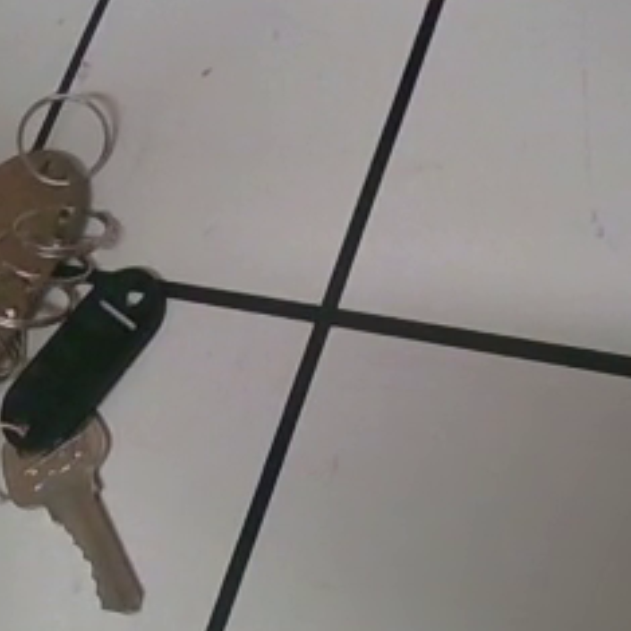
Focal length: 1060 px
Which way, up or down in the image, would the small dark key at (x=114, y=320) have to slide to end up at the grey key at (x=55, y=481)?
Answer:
down
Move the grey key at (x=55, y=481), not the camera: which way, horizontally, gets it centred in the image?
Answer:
right
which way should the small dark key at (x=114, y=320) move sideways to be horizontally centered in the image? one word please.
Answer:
right
